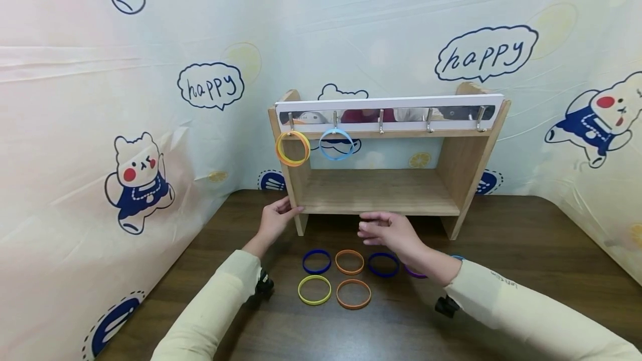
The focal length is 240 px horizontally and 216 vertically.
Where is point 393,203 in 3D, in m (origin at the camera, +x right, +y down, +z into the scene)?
(0.154, 0.063, 0.571)

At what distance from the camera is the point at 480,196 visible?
74.7cm

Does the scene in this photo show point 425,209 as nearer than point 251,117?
Yes

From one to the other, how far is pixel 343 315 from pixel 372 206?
0.255 metres

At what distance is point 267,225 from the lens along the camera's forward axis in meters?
0.514

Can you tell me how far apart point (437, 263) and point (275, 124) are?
37.4cm

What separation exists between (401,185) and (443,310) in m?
0.333

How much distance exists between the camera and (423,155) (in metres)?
0.678

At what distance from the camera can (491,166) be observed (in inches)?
26.57

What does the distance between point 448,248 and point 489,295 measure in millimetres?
264

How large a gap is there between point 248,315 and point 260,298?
37mm

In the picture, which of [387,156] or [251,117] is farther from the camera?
[387,156]

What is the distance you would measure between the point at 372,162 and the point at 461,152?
0.808 feet

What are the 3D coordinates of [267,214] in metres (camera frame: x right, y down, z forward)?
(-0.142, 0.088, 0.537)

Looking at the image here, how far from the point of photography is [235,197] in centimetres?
81.8

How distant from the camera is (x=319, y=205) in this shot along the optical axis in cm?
57.5

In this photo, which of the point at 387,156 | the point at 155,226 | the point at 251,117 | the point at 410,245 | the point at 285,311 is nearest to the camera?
the point at 410,245

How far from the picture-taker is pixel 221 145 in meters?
0.660

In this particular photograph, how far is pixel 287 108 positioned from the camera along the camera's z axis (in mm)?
414

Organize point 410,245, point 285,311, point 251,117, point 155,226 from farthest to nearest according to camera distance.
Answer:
point 251,117
point 155,226
point 285,311
point 410,245

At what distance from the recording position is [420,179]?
0.655 metres

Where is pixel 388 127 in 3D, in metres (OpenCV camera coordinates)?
(0.104, -0.104, 0.415)

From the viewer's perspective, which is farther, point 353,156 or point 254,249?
point 353,156
